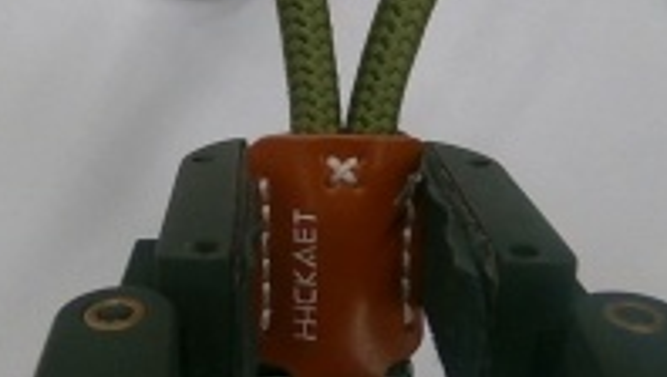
Depth of the spot at (469, 45) from the viewer?
Answer:
approximately 275 mm
what depth is the brown tag @ (341, 267) at
Answer:
approximately 97 mm
The spot at (540, 106) or the spot at (432, 220), farther from camera?
Answer:
the spot at (540, 106)
Has the spot at (234, 99) got more than 500 mm of space between it and the camera? True or false?
Answer:
false
What's the z-distance of the spot at (453, 338) from the camera?
Answer:
approximately 90 mm
What's the range from the camera to the spot at (304, 230)?
Answer:
approximately 96 mm
I'd like the distance from the camera to the spot at (439, 240).
Answer:
approximately 94 mm
How far apart are the spot at (540, 106) and the brown tag @ (341, 267) in real space, point to point?
Answer:
approximately 197 mm
